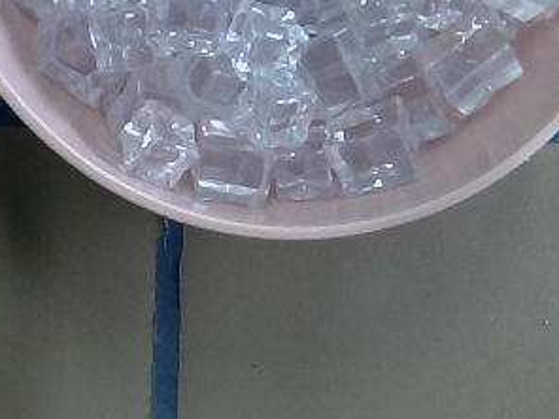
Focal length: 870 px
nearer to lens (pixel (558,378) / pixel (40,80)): pixel (40,80)
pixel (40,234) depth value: 0.325 m
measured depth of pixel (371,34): 0.286 m
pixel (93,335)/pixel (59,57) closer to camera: pixel (59,57)
